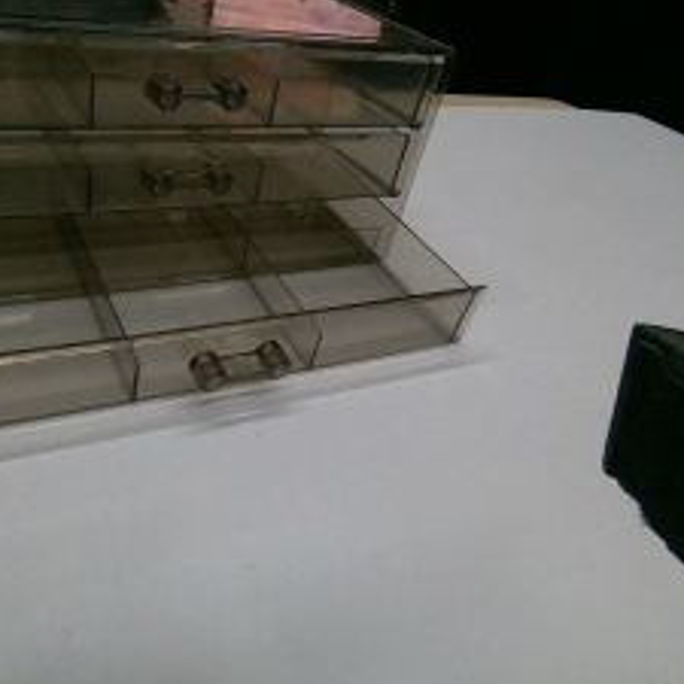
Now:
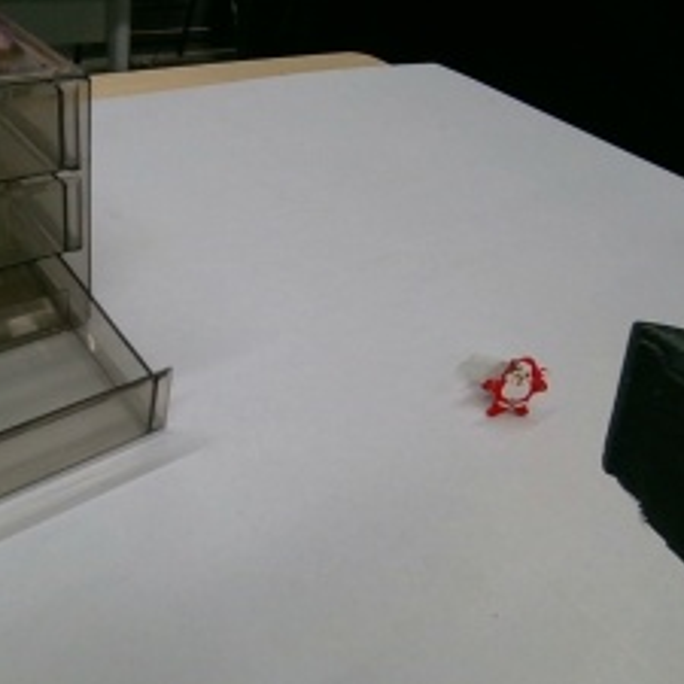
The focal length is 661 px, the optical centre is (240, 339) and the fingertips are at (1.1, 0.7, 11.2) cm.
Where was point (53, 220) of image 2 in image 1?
[370, 169]
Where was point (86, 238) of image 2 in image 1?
[407, 187]
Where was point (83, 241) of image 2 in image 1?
[403, 189]
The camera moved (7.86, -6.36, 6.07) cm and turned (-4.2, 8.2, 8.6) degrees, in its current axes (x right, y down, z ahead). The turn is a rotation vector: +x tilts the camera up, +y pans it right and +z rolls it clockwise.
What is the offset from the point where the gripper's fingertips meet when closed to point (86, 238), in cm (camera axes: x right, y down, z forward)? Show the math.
In image 1: (407, 187)
Lens distortion: small
With the camera's turn undone = (407, 187) rotated by (4.2, -8.2, -8.6) degrees = (284, 123)
Parallax in x = 284 − 86 = 198 px
Pixels from centre = 284 − 240 = 44 px
Depth = (focal length × move right − pixels from centre × move ahead) / parallax = (661 × 7.86 − 44 × 6.07) / 198 = (5195.46 − 267.08) / 198 = 4928.38 / 198 = 24.9 cm
Right of the camera = (x − centre x) × depth / focal length = (86 − 240) × 24.9 / 661 = -5.8 cm
Down from the camera = (y − centre y) × depth / focal length = (238 − 339) × 24.9 / 661 = -3.8 cm
From the fingertips = (right, down, depth) − fingertips = (-5.8, -3.8, 24.9) − (1.1, 0.7, 11.2) = (-6.9, -4.5, 13.7) cm
Between the fingers? no
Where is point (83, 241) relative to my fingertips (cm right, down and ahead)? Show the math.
In image 1: (403, 189)
Lens distortion: small
With the camera's turn undone = (403, 189) rotated by (4.2, -8.2, -8.6) degrees = (280, 125)
Parallax in x = 280 − 83 = 197 px
Pixels from centre = 280 − 240 = 40 px
Depth = (focal length × move right − pixels from centre × move ahead) / parallax = (661 × 7.86 − 40 × 6.07) / 197 = (5195.46 − 242.8) / 197 = 4952.66 / 197 = 25.1 cm
Right of the camera = (x − centre x) × depth / focal length = (83 − 240) × 25.1 / 661 = -6.0 cm
Down from the camera = (y − centre y) × depth / focal length = (241 − 339) × 25.1 / 661 = -3.7 cm
From the fingertips = (right, down, depth) − fingertips = (-6.0, -3.7, 25.1) − (1.1, 0.7, 11.2) = (-7.1, -4.4, 13.9) cm
Between the fingers? no
